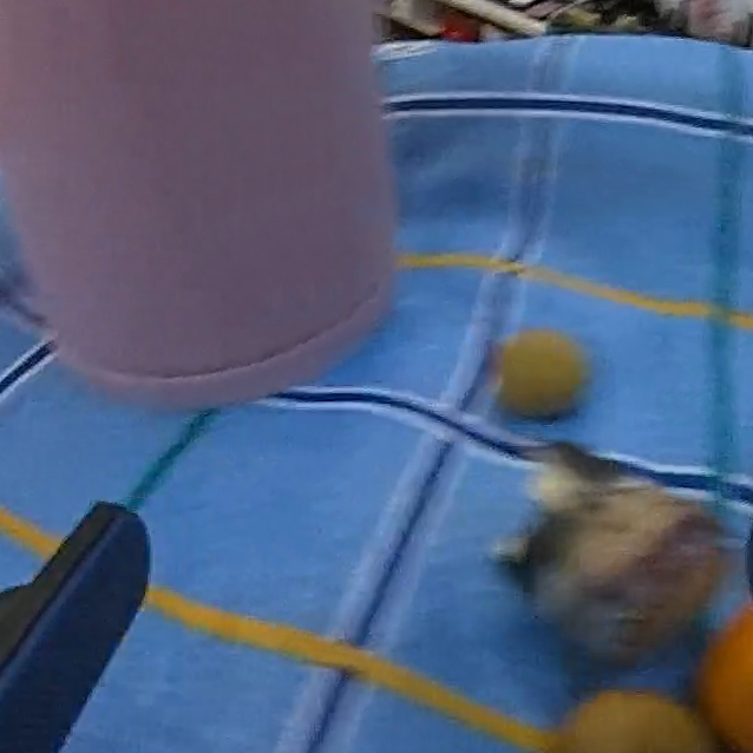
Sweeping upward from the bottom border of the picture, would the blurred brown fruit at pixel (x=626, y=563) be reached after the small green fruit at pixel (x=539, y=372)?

No.

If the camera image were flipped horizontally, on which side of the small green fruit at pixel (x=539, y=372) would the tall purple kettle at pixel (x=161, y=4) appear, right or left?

Right.

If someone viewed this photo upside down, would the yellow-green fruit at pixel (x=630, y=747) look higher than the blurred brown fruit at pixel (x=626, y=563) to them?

Yes.

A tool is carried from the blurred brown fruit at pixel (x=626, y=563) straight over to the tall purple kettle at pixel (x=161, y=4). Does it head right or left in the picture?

Left.

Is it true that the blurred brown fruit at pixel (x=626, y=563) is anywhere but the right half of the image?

No.

